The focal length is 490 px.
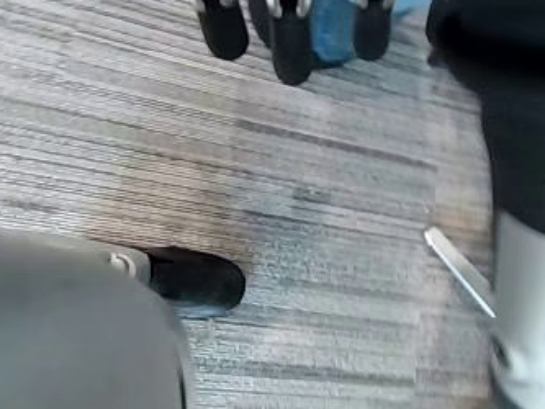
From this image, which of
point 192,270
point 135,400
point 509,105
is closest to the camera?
point 509,105

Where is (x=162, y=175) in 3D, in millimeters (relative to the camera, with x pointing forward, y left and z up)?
(570, 118, 33)

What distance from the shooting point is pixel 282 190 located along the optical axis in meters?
0.590

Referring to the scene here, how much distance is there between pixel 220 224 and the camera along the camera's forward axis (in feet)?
1.894

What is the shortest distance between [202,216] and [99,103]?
16.5 centimetres

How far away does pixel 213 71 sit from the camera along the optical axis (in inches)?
23.04

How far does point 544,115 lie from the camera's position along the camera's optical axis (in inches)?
1.88

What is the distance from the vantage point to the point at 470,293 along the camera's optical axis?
620 mm

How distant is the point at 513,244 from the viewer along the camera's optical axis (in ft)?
0.199

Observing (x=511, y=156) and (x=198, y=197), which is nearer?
(x=511, y=156)

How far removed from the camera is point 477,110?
25.18 inches

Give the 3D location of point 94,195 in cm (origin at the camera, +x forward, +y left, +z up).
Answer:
(55.8, 18.4, 1.2)

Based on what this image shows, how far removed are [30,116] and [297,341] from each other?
375 millimetres

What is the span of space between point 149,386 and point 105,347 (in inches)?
0.94

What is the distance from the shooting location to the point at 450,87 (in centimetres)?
63.6

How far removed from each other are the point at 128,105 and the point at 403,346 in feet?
1.396

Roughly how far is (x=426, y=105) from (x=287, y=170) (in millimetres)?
209

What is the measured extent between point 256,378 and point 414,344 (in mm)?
194

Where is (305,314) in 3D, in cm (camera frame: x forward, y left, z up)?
(58.8, -4.1, -12.7)

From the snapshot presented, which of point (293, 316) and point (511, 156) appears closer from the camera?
point (511, 156)

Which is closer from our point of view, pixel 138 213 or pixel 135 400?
pixel 135 400

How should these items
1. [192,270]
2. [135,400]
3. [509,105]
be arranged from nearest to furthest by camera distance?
[509,105], [135,400], [192,270]

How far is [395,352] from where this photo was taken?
1.975 feet
